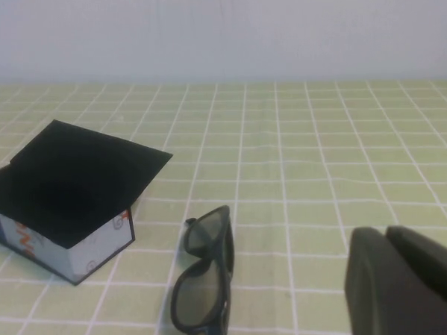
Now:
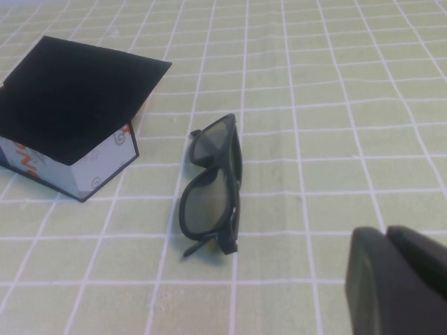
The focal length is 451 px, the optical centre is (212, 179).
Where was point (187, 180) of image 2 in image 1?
[181, 268]
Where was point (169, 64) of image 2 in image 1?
[170, 155]
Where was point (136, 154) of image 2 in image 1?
[132, 239]
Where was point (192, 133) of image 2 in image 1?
[187, 220]
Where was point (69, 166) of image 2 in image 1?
[67, 249]
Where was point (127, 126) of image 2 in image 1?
[126, 212]
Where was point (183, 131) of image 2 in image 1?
[178, 218]
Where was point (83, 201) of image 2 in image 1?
[76, 285]
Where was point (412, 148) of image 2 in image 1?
hidden
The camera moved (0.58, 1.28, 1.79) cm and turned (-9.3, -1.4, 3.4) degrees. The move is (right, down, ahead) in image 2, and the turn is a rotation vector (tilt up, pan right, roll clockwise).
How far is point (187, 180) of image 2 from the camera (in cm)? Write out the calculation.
In image 1: (181, 268)
Lens distortion: small
Without the rotation = (181, 268) rotated by (9.3, 1.4, -3.4) degrees = (196, 195)
Disparity in y = 195 - 180 = 15 px
Pixels from centre = 195 - 179 = 16 px
Depth = (focal length * move down - pixels from centre * move ahead) / disparity = (451 * 1.28 - 16 * 1.79) / 15 = (577.28 - 28.64) / 15 = 548.64 / 15 = 36.6 cm
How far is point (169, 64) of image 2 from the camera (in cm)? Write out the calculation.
In image 1: (170, 155)
Lens distortion: small
Without the rotation = (170, 155) rotated by (9.3, 1.4, -3.4) degrees = (177, 83)
Disparity in y = 83 - 64 = 19 px
Pixels from centre = 83 - 179 = -96 px
Depth = (focal length * move down - pixels from centre * move ahead) / disparity = (451 * 1.28 - (-96) * 1.79) / 19 = (577.28 - (-171.84)) / 19 = 749.12 / 19 = 39.4 cm
